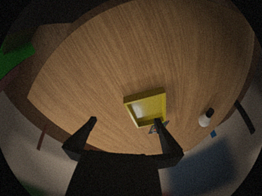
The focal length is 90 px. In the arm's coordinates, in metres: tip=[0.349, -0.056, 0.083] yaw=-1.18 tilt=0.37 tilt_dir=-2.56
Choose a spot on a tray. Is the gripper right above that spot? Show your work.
Tray: at (146, 106)
Where the gripper would land: (124, 92)
Gap right in the image ≈ 0.045 m
Gap up in the image ≈ -0.040 m
Image right, in the arm's axes = (cos(yaw), sin(yaw)) = (cos(-1.18), sin(-1.18)) = (0.381, -0.925)
Image up, in the arm's axes = (-sin(yaw), cos(yaw)) = (0.925, 0.381)
Move = gap right · image right + gap up · image up = 0.045 · (0.381, -0.925) + (-0.040) · (0.925, 0.381) = (-0.020, -0.057) m
New position = tip + move = (0.349, -0.056) + (-0.020, -0.057) = (0.329, -0.113) m
Length of the move = √((-0.020)² + (-0.057)²) = 0.060 m
Lined up (within 0.02 m)? 0.060 ≥ 0.02, so no
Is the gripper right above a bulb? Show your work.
Bulb: at (206, 117)
Where the gripper would land: (124, 92)
Gap right in the image ≈ 0.260 m
Gap up in the image ≈ -0.088 m
Image right, in the arm's axes = (cos(yaw), sin(yaw)) = (cos(-1.18), sin(-1.18)) = (0.381, -0.925)
Image up, in the arm's axes = (-sin(yaw), cos(yaw)) = (0.925, 0.381)
Move = gap right · image right + gap up · image up = 0.260 · (0.381, -0.925) + (-0.088) · (0.925, 0.381) = (0.018, -0.274) m
New position = tip + move = (0.349, -0.056) + (0.018, -0.274) = (0.367, -0.330) m
Length of the move = √(0.018² + (-0.274)²) = 0.275 m
Lined up (within 0.02 m)? 0.275 ≥ 0.02, so no
